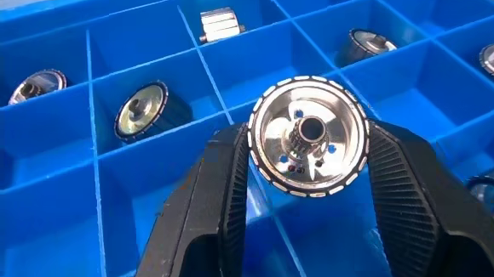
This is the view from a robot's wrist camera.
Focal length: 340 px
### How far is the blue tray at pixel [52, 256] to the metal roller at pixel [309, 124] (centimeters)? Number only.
13.6

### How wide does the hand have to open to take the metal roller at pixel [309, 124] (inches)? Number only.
1.3

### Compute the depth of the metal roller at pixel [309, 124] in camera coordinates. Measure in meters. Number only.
0.091

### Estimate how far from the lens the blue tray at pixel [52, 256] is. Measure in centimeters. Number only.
14.7

